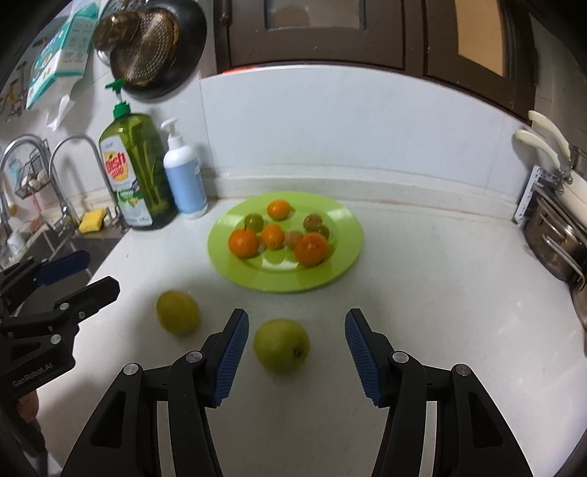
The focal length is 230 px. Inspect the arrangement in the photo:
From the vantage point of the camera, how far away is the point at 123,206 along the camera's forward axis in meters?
0.324

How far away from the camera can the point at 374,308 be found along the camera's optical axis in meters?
0.240

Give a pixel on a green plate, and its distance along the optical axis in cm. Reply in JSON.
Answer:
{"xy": [345, 253], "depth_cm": 28.3}

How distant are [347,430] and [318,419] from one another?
2.8cm

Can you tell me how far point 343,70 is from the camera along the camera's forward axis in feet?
0.878

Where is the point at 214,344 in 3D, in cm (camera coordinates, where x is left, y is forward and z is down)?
(3.5, 8.5, 3.9)

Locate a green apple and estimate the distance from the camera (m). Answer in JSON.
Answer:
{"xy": [281, 350], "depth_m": 0.166}

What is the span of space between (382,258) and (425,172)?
0.221 meters

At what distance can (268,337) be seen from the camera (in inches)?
6.79

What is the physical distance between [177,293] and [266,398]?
0.441 feet

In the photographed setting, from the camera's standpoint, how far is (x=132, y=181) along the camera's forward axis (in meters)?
0.292

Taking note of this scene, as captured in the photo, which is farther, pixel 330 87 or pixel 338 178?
pixel 338 178

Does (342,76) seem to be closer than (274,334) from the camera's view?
No

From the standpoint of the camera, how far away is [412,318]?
22.5 cm

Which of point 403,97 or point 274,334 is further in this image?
point 403,97

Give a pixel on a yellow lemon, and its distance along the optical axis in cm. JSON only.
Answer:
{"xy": [178, 312], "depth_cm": 19.6}

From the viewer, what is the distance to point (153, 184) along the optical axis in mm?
320

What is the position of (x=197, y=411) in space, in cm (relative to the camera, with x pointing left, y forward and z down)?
(2.9, 4.9, 4.6)

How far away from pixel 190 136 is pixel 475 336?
556mm

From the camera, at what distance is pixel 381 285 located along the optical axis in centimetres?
26.3
